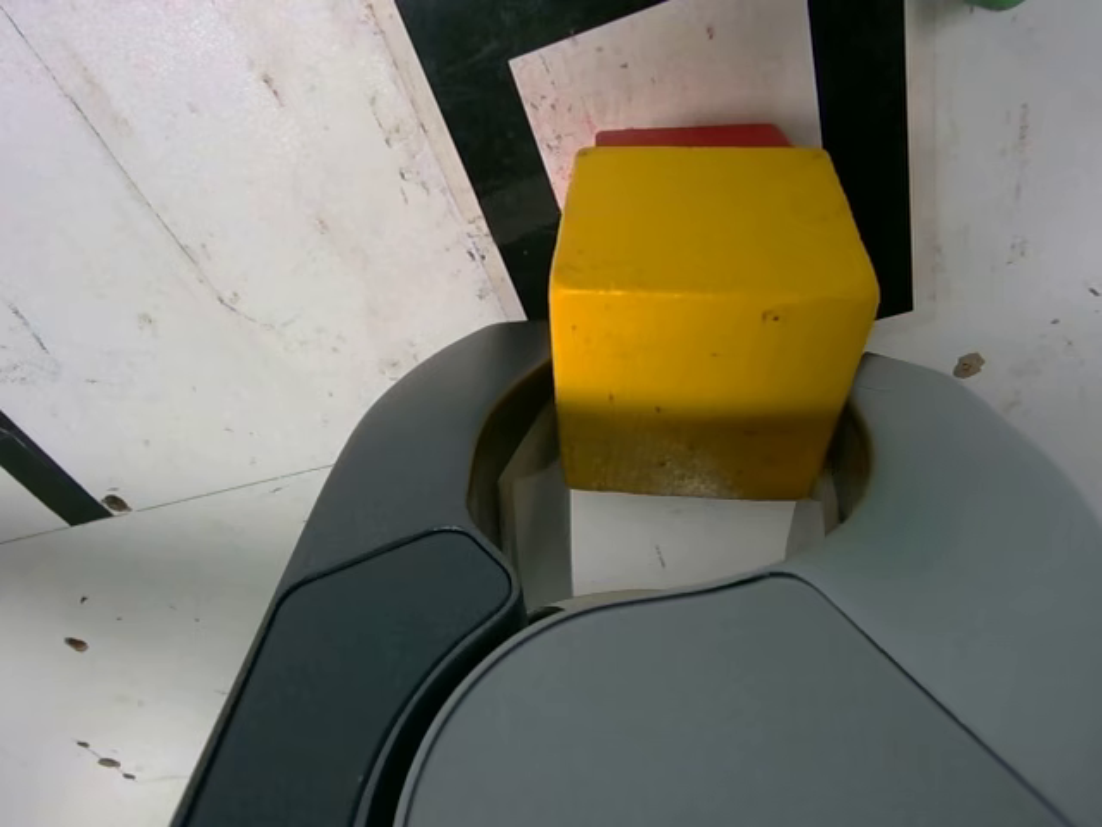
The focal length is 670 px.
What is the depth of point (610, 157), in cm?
10.6
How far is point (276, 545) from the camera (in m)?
0.24
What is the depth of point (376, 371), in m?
0.20
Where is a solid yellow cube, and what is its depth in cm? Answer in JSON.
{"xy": [713, 279], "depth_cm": 8.3}
